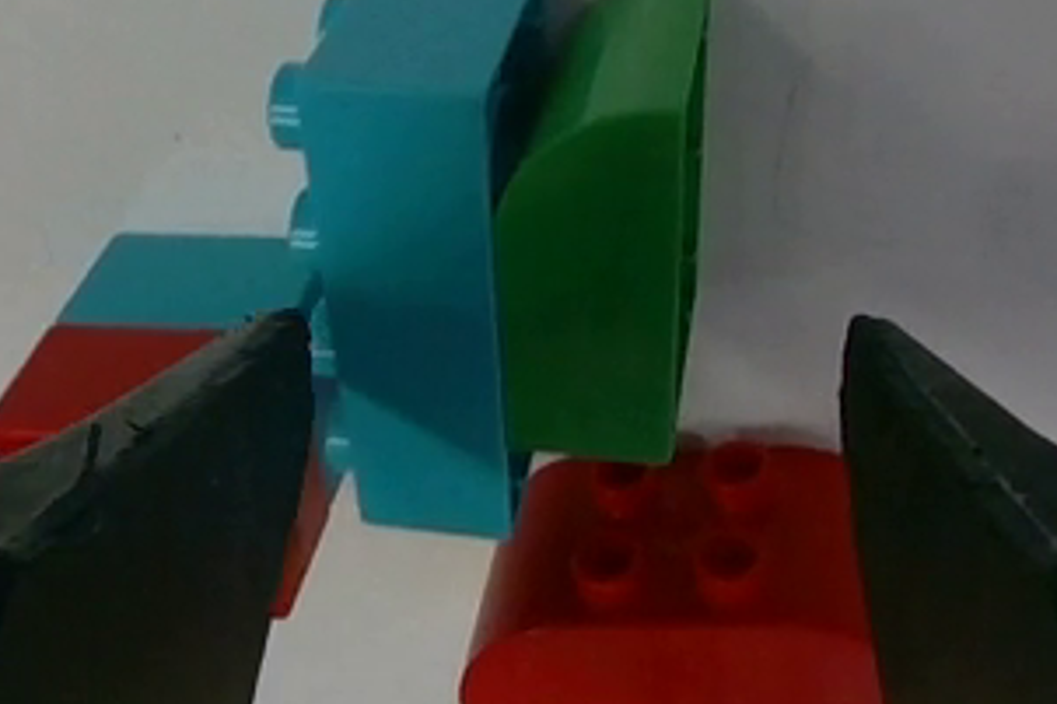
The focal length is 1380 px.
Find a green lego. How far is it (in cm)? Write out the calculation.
Location: (603, 197)
Edges: (499, 203), (698, 215)
Apparent size = sqrt((698 - 499)^2 + (215 - 203)^2) = 199 px
Actual size: about 2.0 cm
Depth = focal length * actual size / apparent size = 1380 * 2.0 / 199 = 13.9 cm
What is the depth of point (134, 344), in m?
0.168
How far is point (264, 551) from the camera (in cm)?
13.4
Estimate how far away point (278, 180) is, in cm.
17.8
